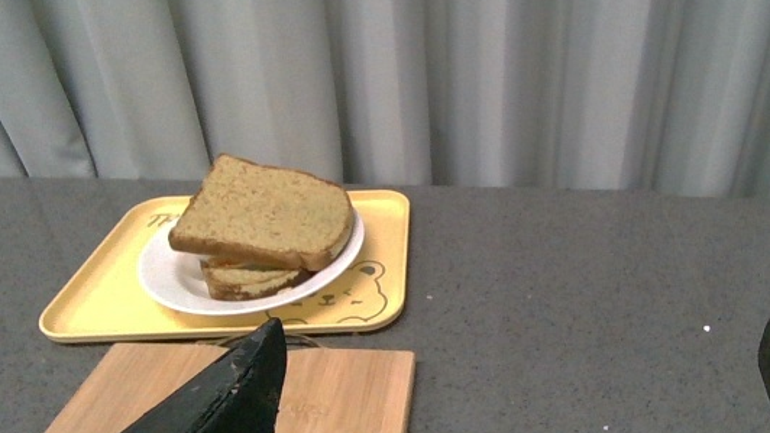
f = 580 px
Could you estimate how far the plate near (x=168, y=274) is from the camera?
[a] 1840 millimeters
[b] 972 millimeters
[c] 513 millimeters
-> c
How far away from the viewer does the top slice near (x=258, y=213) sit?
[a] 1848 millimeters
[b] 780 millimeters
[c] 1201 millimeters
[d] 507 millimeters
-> d
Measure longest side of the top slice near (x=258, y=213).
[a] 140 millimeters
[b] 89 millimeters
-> a
